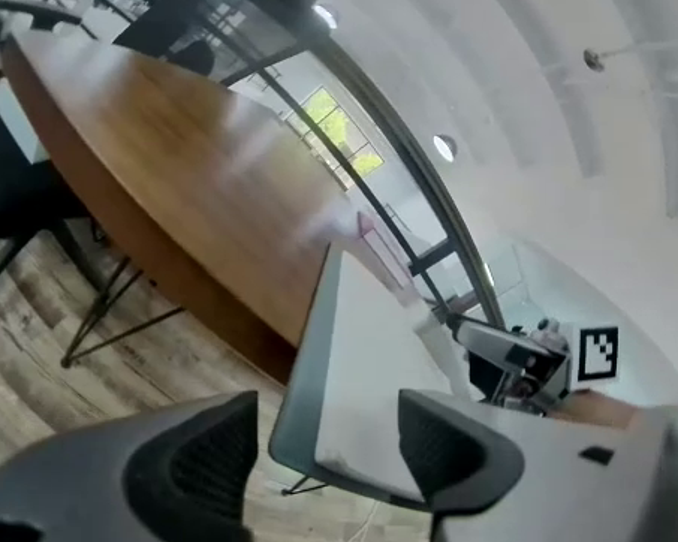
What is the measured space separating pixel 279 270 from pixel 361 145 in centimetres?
633.6

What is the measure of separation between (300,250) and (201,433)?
0.139 meters

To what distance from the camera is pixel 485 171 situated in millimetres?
4404

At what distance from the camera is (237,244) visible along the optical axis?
112 millimetres

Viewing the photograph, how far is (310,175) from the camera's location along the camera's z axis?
392 mm

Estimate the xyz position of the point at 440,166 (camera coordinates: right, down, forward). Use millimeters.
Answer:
(2616, -2681, 5320)

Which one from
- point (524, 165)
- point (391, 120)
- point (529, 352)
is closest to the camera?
point (529, 352)

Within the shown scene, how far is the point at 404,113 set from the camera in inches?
200.62

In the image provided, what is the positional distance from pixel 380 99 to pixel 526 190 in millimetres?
4436

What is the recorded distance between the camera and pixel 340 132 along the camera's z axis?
5.362 m

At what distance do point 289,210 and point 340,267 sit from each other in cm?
7.3

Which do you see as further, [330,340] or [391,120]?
[391,120]

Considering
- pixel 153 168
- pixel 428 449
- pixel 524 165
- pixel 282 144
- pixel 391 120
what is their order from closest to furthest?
1. pixel 428 449
2. pixel 153 168
3. pixel 282 144
4. pixel 391 120
5. pixel 524 165

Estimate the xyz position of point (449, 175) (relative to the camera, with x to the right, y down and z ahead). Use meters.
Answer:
(2.805, -2.418, 5.244)

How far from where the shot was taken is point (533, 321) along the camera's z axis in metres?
3.416

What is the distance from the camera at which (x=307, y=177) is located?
362mm

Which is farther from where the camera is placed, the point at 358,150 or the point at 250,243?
the point at 358,150

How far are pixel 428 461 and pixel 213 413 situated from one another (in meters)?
0.076

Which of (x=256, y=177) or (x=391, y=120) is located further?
(x=391, y=120)

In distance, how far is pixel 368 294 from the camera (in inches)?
9.46

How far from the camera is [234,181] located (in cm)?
14.8

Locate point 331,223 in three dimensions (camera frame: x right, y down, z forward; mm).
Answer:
(-10, -64, 304)

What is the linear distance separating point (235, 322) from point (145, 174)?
0.082 metres
